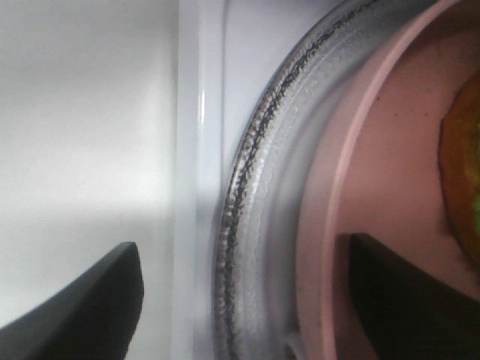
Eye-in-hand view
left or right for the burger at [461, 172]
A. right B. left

A

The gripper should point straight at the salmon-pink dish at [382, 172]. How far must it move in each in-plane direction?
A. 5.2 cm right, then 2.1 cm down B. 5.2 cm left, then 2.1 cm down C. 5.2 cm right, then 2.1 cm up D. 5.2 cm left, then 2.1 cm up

C

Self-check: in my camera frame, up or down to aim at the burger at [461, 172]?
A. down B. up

B

